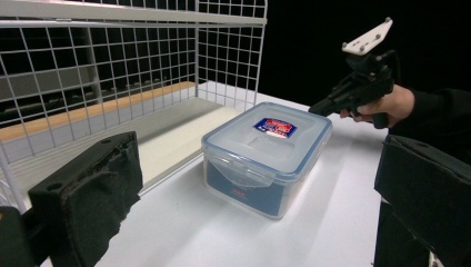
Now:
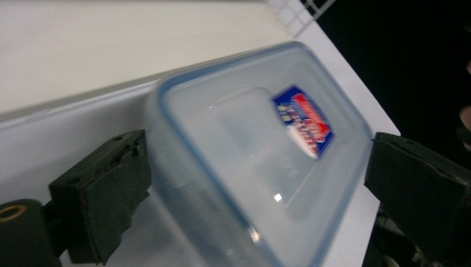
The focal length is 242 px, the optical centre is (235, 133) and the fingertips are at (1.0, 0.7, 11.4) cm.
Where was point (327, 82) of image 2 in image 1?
[282, 109]
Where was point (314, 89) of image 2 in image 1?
[278, 115]
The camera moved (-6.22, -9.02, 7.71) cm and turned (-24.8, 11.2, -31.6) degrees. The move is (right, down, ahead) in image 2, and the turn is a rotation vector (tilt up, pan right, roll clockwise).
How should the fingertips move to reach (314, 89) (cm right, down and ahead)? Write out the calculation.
Same point in image 1: (278, 115)
Lens distortion: small
With the camera's turn undone = (278, 115) rotated by (24.8, -11.2, 31.6) degrees = (268, 22)
Disparity in y = 22 − 89 = -67 px
Pixels from centre = 22 − 133 = -111 px
Depth = (focal length × move down − pixels from centre × move ahead) / disparity = (242 × (-9.02) − (-111) × 7.71) / (-67) = (-2182.84 − (-855.81)) / (-67) = -1327.03 / (-67) = 19.8 cm
Right of the camera = (x − centre x) × depth / focal length = (314 − 235) × 19.8 / 242 = 6.5 cm
Down from the camera = (y − centre y) × depth / focal length = (89 − 133) × 19.8 / 242 = -3.6 cm
From the fingertips = (right, down, depth) − fingertips = (6.5, -3.6, 19.8) − (1.0, 0.7, 11.4) = (5.5, -4.3, 8.4) cm
Between the fingers? no
